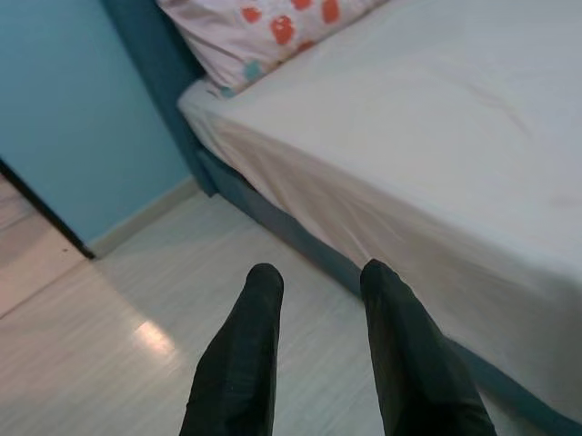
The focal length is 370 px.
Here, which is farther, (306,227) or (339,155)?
(306,227)

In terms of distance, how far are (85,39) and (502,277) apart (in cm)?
107.2

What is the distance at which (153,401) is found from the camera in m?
0.887

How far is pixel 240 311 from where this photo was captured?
0.084 m

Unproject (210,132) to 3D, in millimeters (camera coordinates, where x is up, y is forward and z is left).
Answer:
(214, 946, 216)

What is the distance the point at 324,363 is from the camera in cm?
84.4

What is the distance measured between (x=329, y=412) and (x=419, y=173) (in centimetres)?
52.8

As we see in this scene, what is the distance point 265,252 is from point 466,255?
27.69 inches

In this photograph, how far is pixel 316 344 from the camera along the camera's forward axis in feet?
2.919

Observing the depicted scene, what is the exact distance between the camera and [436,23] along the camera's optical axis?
2.926ft

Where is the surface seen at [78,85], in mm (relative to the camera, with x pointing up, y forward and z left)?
(347, 983, 578)

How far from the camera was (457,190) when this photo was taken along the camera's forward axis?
0.525 metres

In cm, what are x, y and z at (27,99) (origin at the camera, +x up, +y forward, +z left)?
(29.4, 93.1, 67.5)

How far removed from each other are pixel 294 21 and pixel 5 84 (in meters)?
0.720

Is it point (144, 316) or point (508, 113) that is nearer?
point (508, 113)

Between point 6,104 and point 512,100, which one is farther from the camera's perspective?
point 6,104

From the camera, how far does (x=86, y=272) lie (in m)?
1.226

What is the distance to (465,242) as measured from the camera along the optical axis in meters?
0.494

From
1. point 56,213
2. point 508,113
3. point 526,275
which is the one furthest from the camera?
point 56,213

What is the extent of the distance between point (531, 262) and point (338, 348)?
0.530 m

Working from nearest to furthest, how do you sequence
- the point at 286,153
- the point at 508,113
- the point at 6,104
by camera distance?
1. the point at 508,113
2. the point at 286,153
3. the point at 6,104

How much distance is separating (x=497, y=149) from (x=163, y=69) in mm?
868

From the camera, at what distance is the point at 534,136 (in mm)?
557
